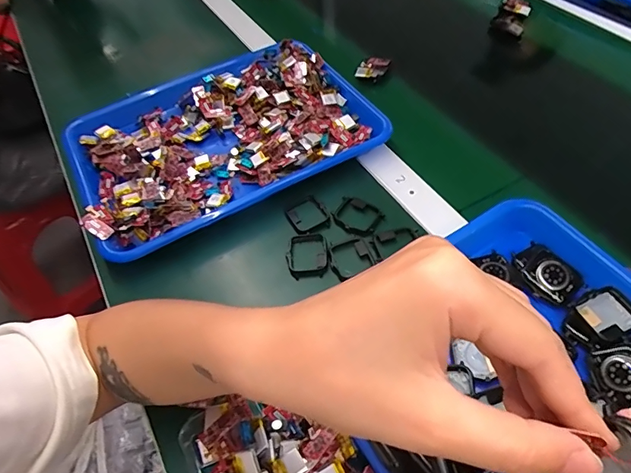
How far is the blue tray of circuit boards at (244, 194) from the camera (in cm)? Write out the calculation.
Opposite edges: (93, 242), (377, 107)
Physical size ≈ 37.7 cm
Size in the image = sqrt((377 - 93)^2 + (242 - 107)^2) = 314 px
Focal length ≈ 450 px
Distance from the camera = focal length * physical size / size in the image = 450 * 37.7 / 314 = 54.0 cm
